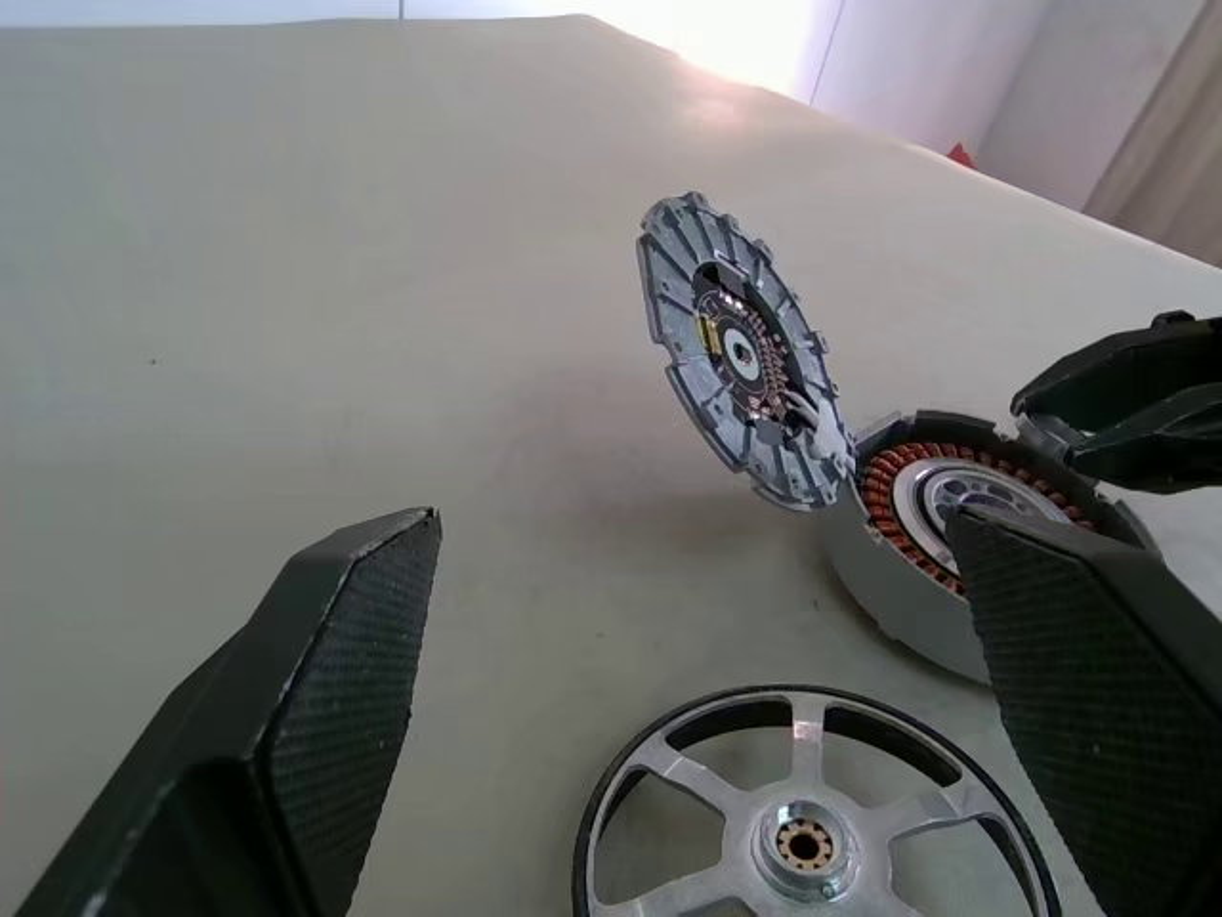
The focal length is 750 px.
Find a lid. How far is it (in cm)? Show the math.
Pixel: (749, 371)
Opposite edges: (653, 208), (833, 501)
Apparent size = sqrt((833 - 653)^2 + (501 - 208)^2) = 344 px
True size: about 9.1 cm
Distance from the camera = focal length * true size / apparent size = 750 * 9.1 / 344 = 19.8 cm
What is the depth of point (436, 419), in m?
0.252
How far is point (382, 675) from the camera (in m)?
0.080
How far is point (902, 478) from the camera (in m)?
0.226
